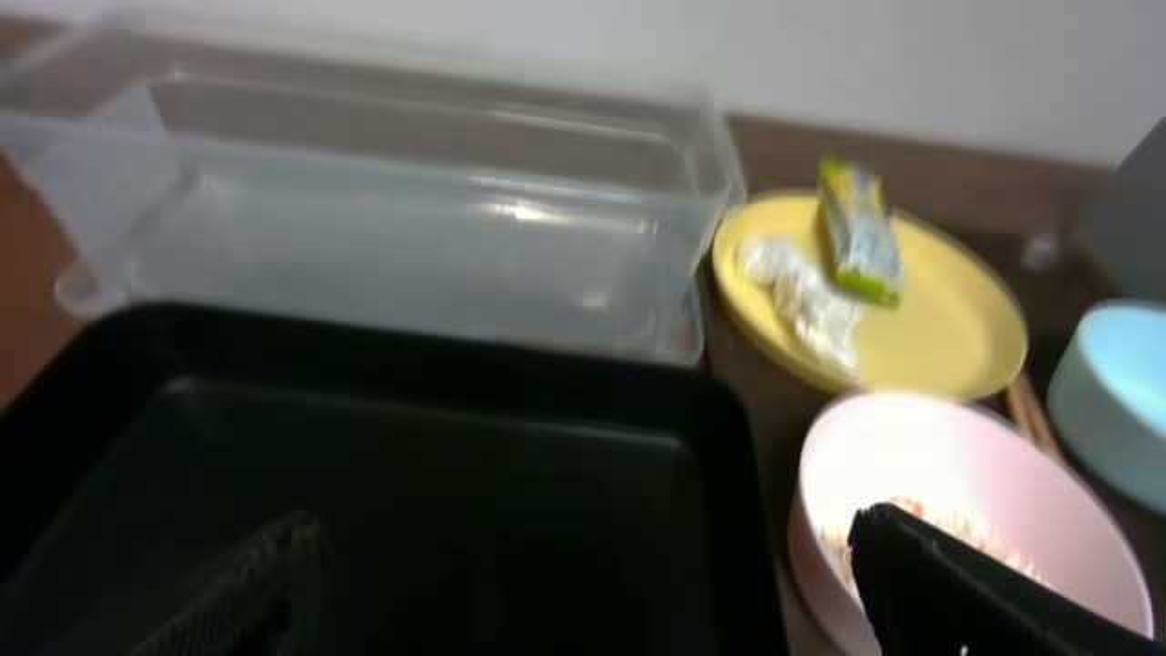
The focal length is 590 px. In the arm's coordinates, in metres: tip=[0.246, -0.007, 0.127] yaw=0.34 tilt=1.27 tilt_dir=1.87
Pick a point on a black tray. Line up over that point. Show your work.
Black tray: pixel (523, 481)
Where the gripper would land: below the picture
Gap right in the picture ~ -0.006 m
Gap up in the picture ~ 0.093 m
Picture right, in the arm's axes = (cos(yaw), sin(yaw)) = (cos(0.34), sin(0.34)) = (0.943, 0.333)
Picture up, in the arm's axes = (-sin(yaw), cos(yaw)) = (-0.333, 0.943)
Move = gap right * picture right + gap up * picture up = -0.006 * (0.943, 0.333) + 0.093 * (-0.333, 0.943) = (-0.037, 0.086) m
Target = tip + move = (0.246, -0.007) + (-0.037, 0.086) = (0.209, 0.079) m
Distance to move = sqrt((-0.037)**2 + 0.086**2) = 0.094 m
Lined up before the move (within 0.02 m)? 0.094 >= 0.02, so no
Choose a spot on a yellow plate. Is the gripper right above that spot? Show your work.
Yellow plate: pixel (940, 345)
Where the gripper would land: below the picture
Gap right in the picture ~ 0.233 m
Gap up in the picture ~ 0.203 m
Picture right, in the arm's axes = (cos(yaw), sin(yaw)) = (cos(0.34), sin(0.34)) = (0.943, 0.333)
Picture up, in the arm's axes = (-sin(yaw), cos(yaw)) = (-0.333, 0.943)
Move = gap right * picture right + gap up * picture up = 0.233 * (0.943, 0.333) + 0.203 * (-0.333, 0.943) = (0.152, 0.269) m
Target = tip + move = (0.246, -0.007) + (0.152, 0.269) = (0.398, 0.262) m
Distance to move = sqrt(0.152**2 + 0.269**2) = 0.309 m
Lined up (within 0.02 m)? 0.309 >= 0.02, so no
